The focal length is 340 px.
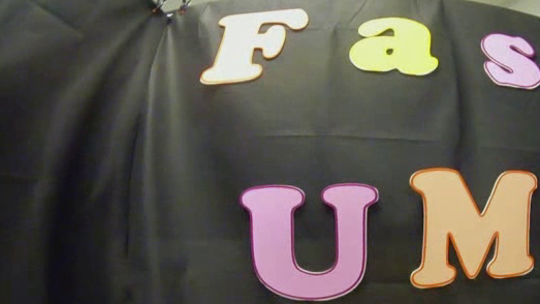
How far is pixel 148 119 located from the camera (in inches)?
34.57

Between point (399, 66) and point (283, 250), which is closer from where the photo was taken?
point (283, 250)

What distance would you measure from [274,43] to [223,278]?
0.695 m

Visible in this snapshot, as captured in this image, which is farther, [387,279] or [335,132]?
[335,132]

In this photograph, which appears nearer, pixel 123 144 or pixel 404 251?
pixel 404 251

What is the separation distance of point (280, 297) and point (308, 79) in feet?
1.954

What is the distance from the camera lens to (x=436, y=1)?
84.2 cm

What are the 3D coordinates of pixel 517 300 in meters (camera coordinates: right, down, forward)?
(0.595, 0.380, 0.554)

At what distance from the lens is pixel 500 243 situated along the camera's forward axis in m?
0.597

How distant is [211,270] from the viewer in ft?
2.388

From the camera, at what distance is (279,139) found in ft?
2.556

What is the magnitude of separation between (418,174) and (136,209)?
69.1cm

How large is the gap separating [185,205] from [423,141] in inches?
23.12

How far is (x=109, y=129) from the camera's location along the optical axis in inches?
31.15

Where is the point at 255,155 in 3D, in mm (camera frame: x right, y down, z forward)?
(-34, 8, 780)

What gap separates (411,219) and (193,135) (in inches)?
22.59

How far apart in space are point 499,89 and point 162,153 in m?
0.883

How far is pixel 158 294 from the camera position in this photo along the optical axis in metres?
0.724

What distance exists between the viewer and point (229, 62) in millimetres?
890

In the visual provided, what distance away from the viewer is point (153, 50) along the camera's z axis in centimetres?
95.5

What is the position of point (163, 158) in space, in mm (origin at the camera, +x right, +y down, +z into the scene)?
(-275, 5, 832)
